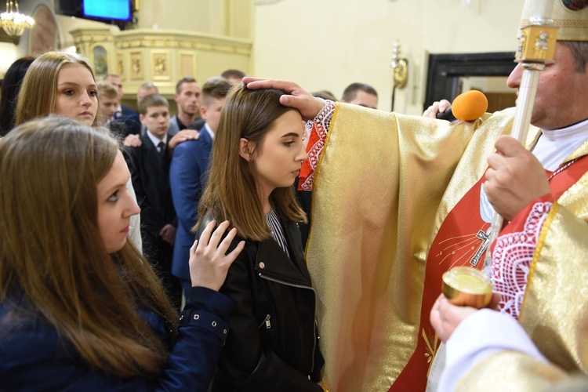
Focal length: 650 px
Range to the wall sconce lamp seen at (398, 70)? 4.45 metres
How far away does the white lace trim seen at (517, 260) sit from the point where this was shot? 1.17 metres
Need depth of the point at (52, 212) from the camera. 1.17 metres
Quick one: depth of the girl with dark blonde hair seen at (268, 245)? 1.44 metres
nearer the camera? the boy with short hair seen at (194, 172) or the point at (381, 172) the point at (381, 172)
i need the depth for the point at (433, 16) 4.28 metres
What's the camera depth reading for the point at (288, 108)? 1.51 metres
